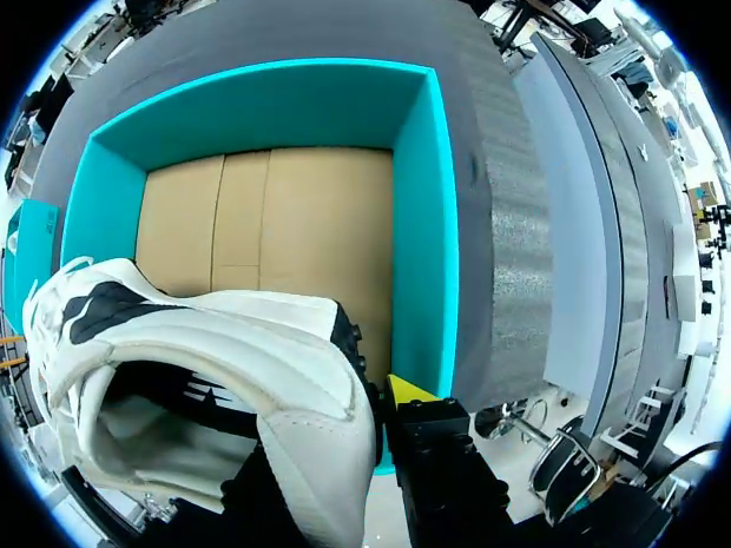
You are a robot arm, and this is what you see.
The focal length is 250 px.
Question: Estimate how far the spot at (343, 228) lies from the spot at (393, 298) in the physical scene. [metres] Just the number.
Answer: 0.092

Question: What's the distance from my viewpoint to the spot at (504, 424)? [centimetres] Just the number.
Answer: 109.8

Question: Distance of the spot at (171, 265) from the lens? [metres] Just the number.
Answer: 0.241

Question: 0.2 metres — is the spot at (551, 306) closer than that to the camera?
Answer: No

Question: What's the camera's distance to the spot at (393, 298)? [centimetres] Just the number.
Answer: 26.1

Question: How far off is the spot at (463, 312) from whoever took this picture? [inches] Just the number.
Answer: 11.1

